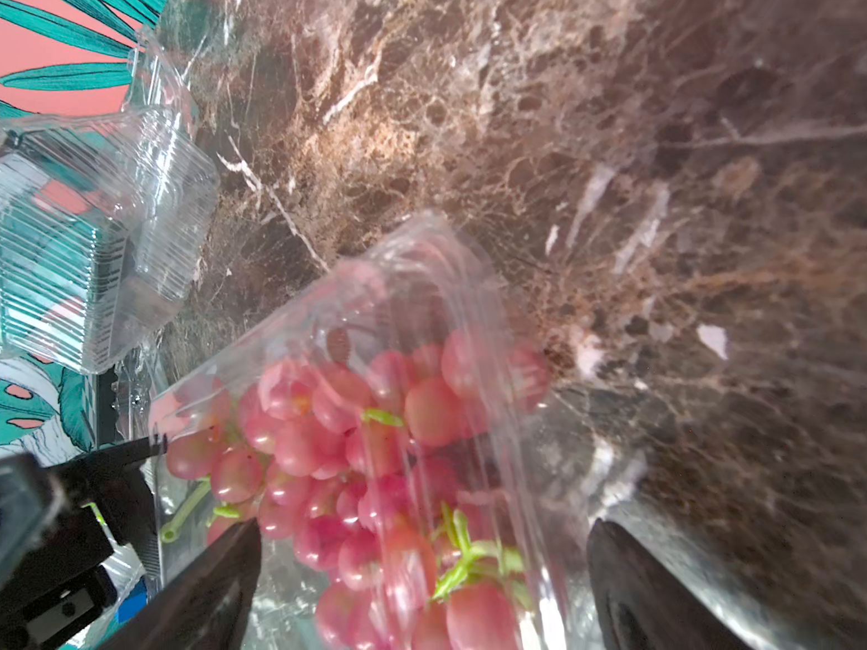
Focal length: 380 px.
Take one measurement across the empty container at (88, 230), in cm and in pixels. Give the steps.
Actual size ≈ 15.6 cm
Edge pixels: (87, 117), (107, 367)
Size in the image = sqrt((107 - 87)^2 + (367 - 117)^2) = 251 px
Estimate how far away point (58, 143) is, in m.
0.199
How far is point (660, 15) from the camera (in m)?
0.099
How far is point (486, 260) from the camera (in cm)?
13.6
